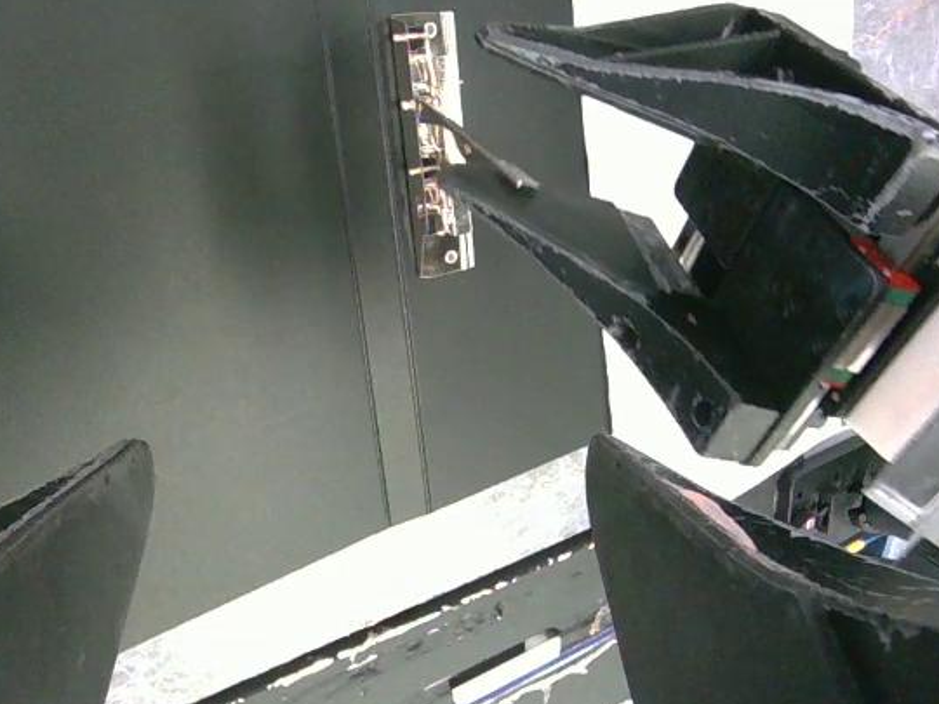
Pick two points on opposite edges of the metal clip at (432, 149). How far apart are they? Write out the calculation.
Real span: about 10.0 cm
Opposite edges: (421, 12), (443, 274)
Span in the image = sqrt((443 - 421)^2 + (274 - 12)^2) = 263 px
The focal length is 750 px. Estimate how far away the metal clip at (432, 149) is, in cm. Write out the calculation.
Distance = focal length * real span / span in the image = 750 * 10.0 / 263 = 28.5 cm
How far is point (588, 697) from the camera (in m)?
0.414
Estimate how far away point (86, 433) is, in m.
0.251
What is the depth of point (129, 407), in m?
0.256
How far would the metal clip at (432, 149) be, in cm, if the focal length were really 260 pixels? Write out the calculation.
Distance = focal length * real span / span in the image = 260 * 10.0 / 263 = 9.9 cm
